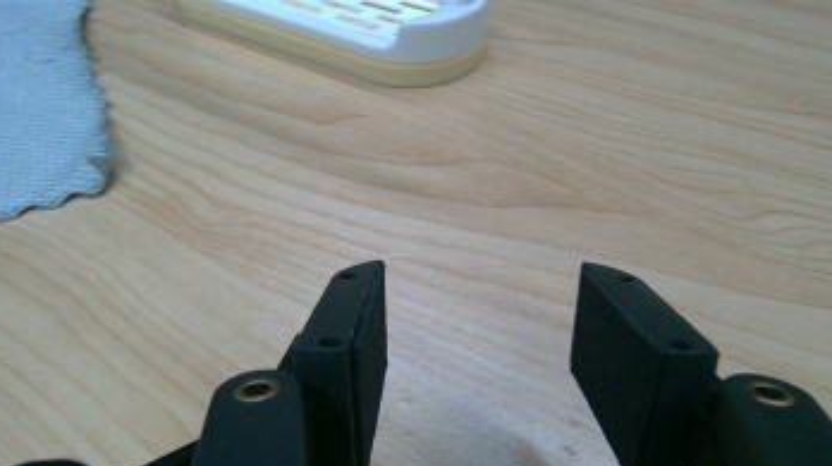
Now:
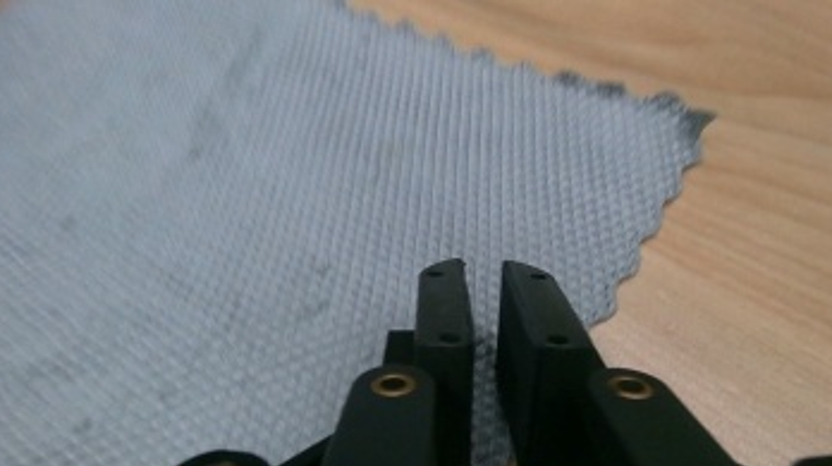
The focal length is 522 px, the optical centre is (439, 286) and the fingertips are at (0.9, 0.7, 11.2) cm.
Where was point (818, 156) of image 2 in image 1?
[553, 258]
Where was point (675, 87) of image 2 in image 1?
[439, 203]
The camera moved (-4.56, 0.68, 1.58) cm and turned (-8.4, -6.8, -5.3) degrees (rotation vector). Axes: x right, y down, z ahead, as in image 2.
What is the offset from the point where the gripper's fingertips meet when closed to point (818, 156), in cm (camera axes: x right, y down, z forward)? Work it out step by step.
Same point in image 1: (553, 258)
Lens distortion: small
With the camera's turn undone = (553, 258) rotated by (8.4, 6.8, 5.3) degrees = (629, 192)
Disparity in x = 629 − 818 = -189 px
Pixels from centre = 629 − 439 = 190 px
Depth = (focal length × move right − pixels from centre × move ahead) / disparity = (522 × (-4.56) − 190 × 1.58) / (-189) = (-2380.32 − 300.2) / (-189) = -2680.52 / (-189) = 14.2 cm
Right of the camera ≈ 10.5 cm
Down from the camera ≈ -3.6 cm
From the fingertips = (right, down, depth) − fingertips = (10.5, -3.6, 14.2) − (0.9, 0.7, 11.2) = (9.6, -4.3, 3.0) cm
Between the fingers? no
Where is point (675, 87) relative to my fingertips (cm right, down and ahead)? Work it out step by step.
Same point in image 1: (439, 203)
Lens distortion: small
With the camera's turn undone = (439, 203) rotated by (8.4, 6.8, 5.3) degrees = (514, 124)
Disparity in x = 514 − 675 = -161 px
Pixels from centre = 514 − 439 = 75 px
Depth = (focal length × move right − pixels from centre × move ahead) / disparity = (522 × (-4.56) − 75 × 1.58) / (-161) = (-2380.32 − 118.5) / (-161) = -2498.82 / (-161) = 15.5 cm
Right of the camera = (x − centre x) × depth / focal length = (675 − 439) × 15.5 / 522 = 7.0 cm
Down from the camera = (y − centre y) × depth / focal length = (87 − 286) × 15.5 / 522 = -5.9 cm
From the fingertips = (right, down, depth) − fingertips = (7.0, -5.9, 15.5) − (0.9, 0.7, 11.2) = (6.1, -6.6, 4.3) cm
Between the fingers? no
